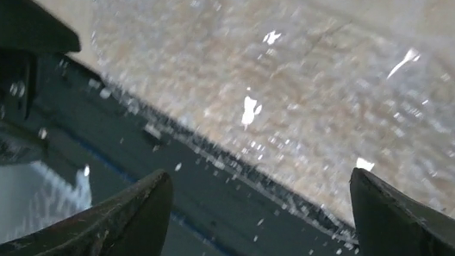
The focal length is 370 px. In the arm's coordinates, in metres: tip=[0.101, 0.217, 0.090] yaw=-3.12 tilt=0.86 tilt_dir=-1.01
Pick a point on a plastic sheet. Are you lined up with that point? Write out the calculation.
Plastic sheet: pixel (314, 96)
Where the gripper would land if lowered straight down: (333, 140)
Error right in the image ≈ -0.012 m
Error up in the image ≈ 0.025 m
Image right, in the arm's axes = (cos(yaw), sin(yaw)) = (cos(-3.12), sin(-3.12)) = (-1.000, -0.022)
Image up, in the arm's axes = (-sin(yaw), cos(yaw)) = (0.022, -1.000)
Move = error right × image right + error up × image up = -0.012 × (-1.000, -0.022) + 0.025 × (0.022, -1.000) = (0.013, -0.025) m
New position = tip + move = (0.101, 0.217) + (0.013, -0.025) = (0.114, 0.192) m
Distance to move = √(0.013² + (-0.025)²) = 0.028 m
Lined up (within 0.02 m)? 0.028 ≥ 0.02, so no
